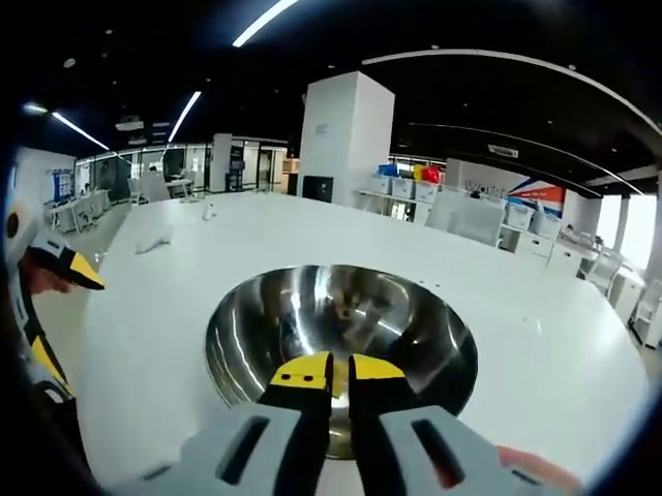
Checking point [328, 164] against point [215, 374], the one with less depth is point [215, 374].
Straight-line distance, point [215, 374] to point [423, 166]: 2.48 metres.
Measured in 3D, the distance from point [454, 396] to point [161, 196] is 2.38 metres.
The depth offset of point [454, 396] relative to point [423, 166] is -2.06 metres.
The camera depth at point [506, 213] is 1.64 metres.
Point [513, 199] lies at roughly 1.65 metres from the camera.
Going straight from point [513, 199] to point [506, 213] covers 0.21 metres.
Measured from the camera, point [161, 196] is 1.54 metres away.
